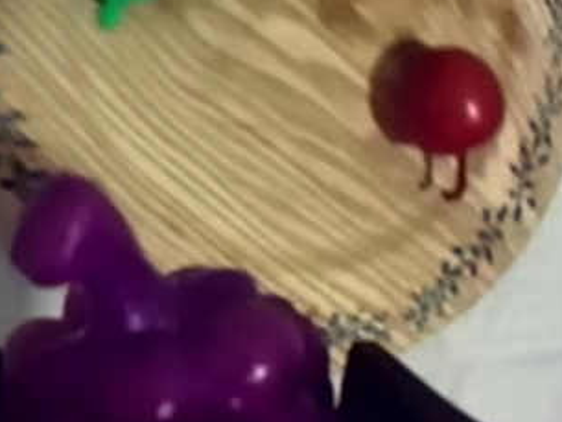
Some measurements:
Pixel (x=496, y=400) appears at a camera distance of 41 centimeters.
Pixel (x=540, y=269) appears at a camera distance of 40 centimeters.
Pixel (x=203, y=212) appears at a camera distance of 31 centimeters.
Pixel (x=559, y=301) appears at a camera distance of 41 centimeters.
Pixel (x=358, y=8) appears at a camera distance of 32 centimeters.
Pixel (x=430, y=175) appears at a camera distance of 35 centimeters.
